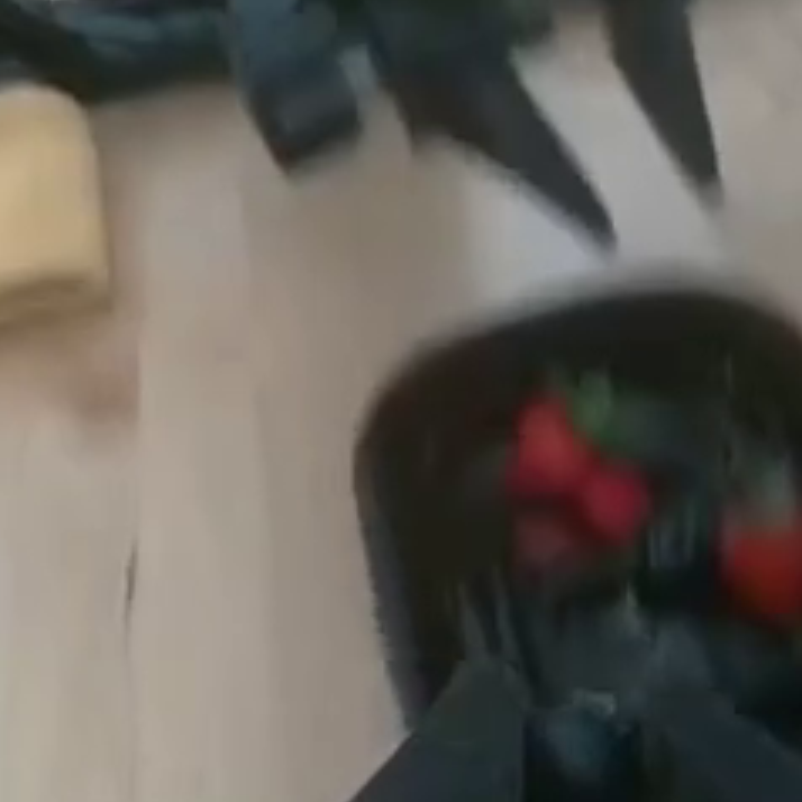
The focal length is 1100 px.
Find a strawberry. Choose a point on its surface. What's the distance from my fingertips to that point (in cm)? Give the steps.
Where the fingertips would meet: pixel (567, 747), depth ≈ 10.9 cm
Strawberry: pixel (550, 453), depth ≈ 36.0 cm
Forward = object depth - fingertip depth = 36.0 - 10.9 = 25.1 cm
Right of the fingertips ≈ 1.9 cm
Down from the fingertips ≈ -5.4 cm
Straight-line distance = √(forward² + right² + down²) = √(25.1² + 1.9² + (-5.4)²) = 25.7 cm
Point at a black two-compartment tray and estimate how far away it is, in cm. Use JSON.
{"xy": [692, 345], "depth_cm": 35.3}
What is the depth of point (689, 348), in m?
0.353
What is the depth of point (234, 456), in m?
0.411
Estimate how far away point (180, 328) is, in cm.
45.0
